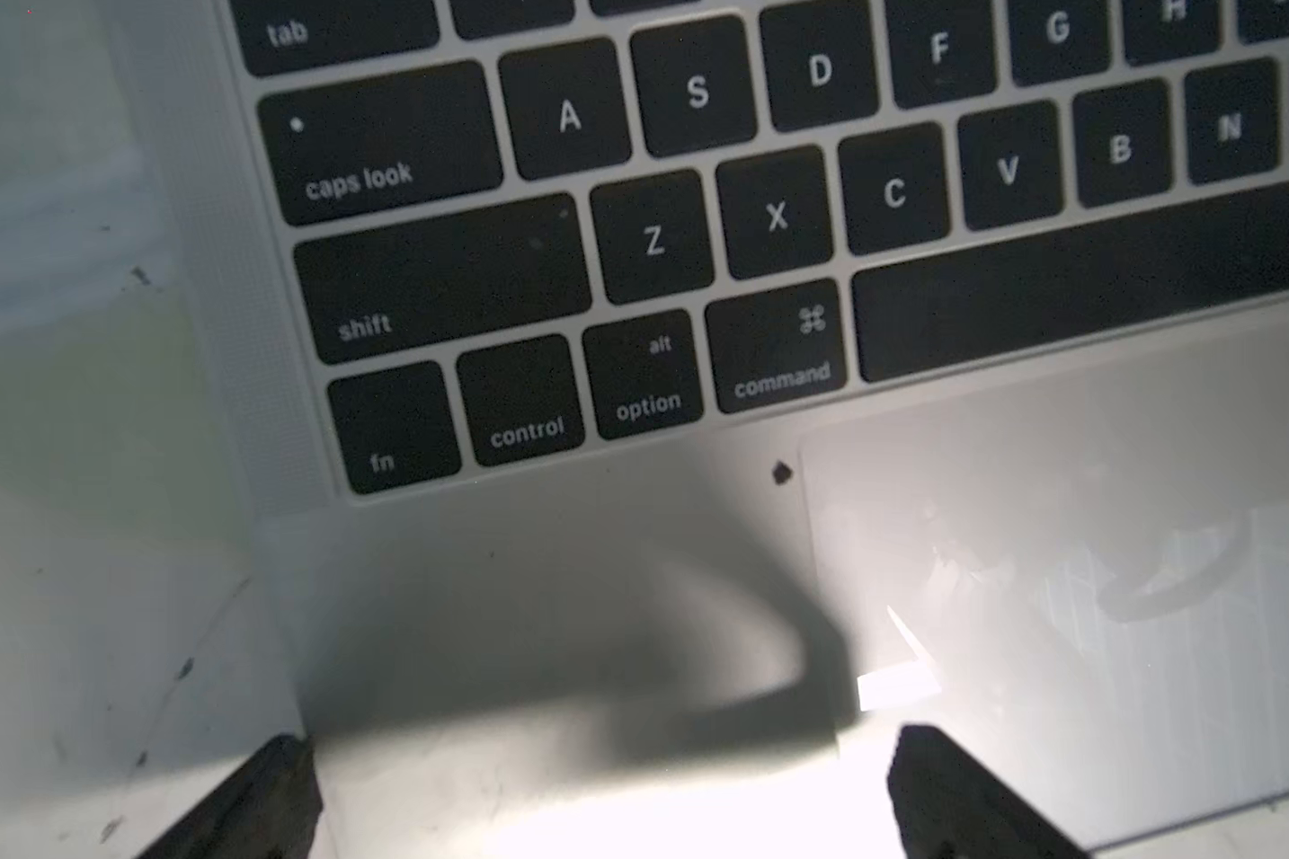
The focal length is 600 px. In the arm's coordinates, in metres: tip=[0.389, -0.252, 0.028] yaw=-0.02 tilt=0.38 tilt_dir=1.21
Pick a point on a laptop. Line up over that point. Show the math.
Laptop: at (603, 565)
Spot straight below the gripper: (600, 713)
Gap right in the image ≈ 0.001 m
Gap up in the image ≈ 0.024 m
Image right, in the arm's axes = (cos(yaw), sin(yaw)) = (cos(-0.02), sin(-0.02)) = (1.000, -0.020)
Image up, in the arm's axes = (-sin(yaw), cos(yaw)) = (0.020, 1.000)
Move = gap right · image right + gap up · image up = 0.001 · (1.000, -0.020) + 0.024 · (0.020, 1.000) = (0.001, 0.024) m
New position = tip + move = (0.389, -0.252) + (0.001, 0.024) = (0.390, -0.228) m
Length of the move = √(0.001² + 0.024²) = 0.024 m
Lined up before moving (within 0.02 m)? 0.024 ≥ 0.02, so no
